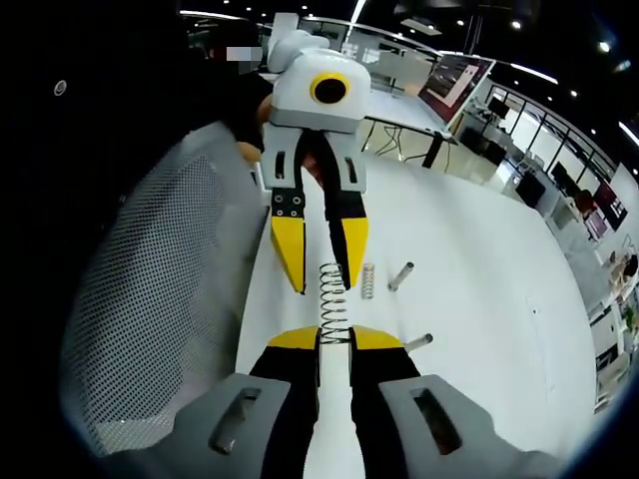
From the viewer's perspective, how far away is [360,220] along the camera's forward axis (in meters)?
0.154

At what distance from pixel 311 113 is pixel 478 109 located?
5951mm

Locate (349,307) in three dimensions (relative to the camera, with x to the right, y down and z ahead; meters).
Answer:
(0.029, 0.091, 0.261)

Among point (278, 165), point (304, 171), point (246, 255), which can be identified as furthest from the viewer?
point (304, 171)

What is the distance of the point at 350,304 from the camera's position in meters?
0.265

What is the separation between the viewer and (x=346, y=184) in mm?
156

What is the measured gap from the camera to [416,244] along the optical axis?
14.10 inches

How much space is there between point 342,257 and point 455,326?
0.246 metres

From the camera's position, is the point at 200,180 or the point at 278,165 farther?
the point at 200,180

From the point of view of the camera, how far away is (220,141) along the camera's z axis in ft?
0.773

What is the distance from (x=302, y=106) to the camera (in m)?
0.133

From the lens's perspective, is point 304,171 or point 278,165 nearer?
point 278,165

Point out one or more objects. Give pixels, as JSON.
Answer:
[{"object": "spring", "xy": [331, 298]}]

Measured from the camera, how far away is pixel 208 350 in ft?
0.643

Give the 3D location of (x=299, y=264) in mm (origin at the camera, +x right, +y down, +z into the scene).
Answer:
(-19, 18, 137)

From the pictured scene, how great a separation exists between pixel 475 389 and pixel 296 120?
395 millimetres

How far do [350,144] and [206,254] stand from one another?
0.674 feet

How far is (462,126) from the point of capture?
3850 mm
